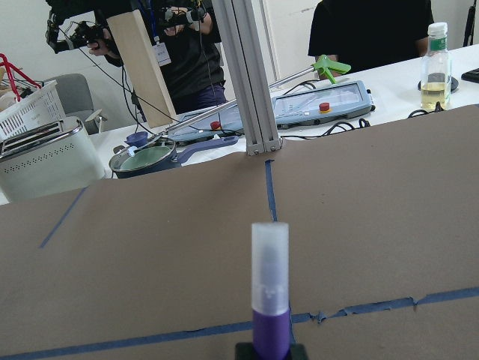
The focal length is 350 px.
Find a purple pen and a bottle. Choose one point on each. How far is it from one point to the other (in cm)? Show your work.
Purple pen: at (270, 299), depth ≈ 14.4 cm
Bottle: at (436, 75), depth ≈ 84.5 cm
Offset in the image plane ≈ 55.7 cm
Depth offset = 84.5 - 14.4 = 70.1 cm
Distance = sqrt(offset in the image plane^2 + depth offset^2) = sqrt(55.7^2 + 70.1^2) = 89.5 cm
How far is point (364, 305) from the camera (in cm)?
34.6
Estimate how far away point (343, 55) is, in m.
1.461
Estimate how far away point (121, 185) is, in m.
0.721
